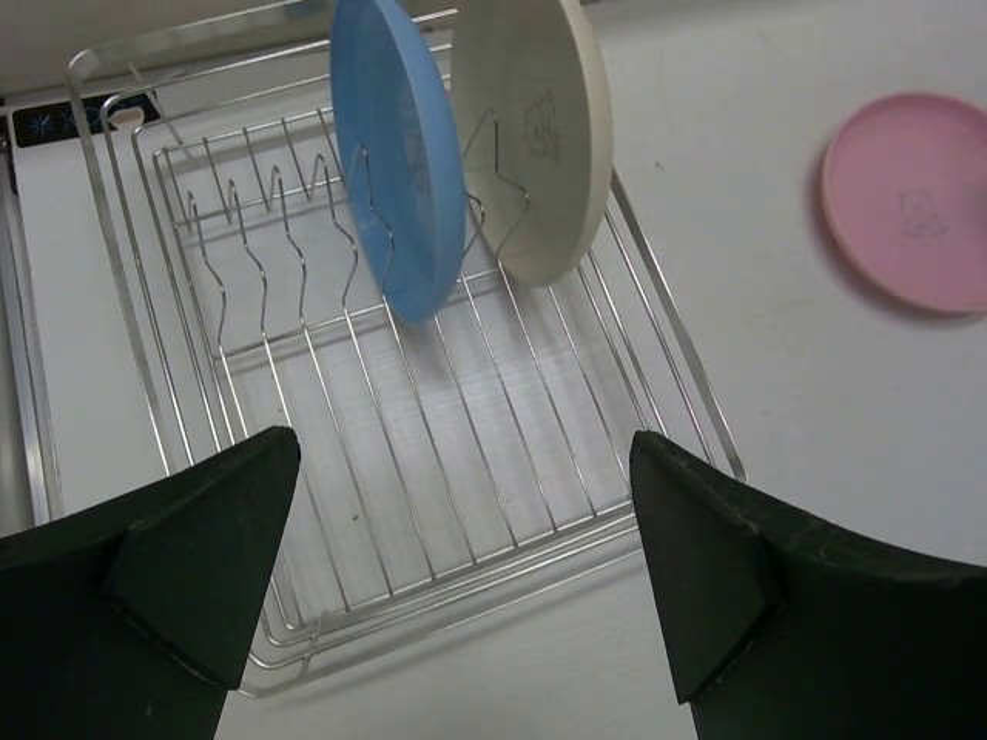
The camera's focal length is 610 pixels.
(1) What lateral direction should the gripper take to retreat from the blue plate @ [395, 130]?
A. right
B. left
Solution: A
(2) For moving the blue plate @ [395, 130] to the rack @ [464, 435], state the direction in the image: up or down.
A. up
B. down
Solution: B
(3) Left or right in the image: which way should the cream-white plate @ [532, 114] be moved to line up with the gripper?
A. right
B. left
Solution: B
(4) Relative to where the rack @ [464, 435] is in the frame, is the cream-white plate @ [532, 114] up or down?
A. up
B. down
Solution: A
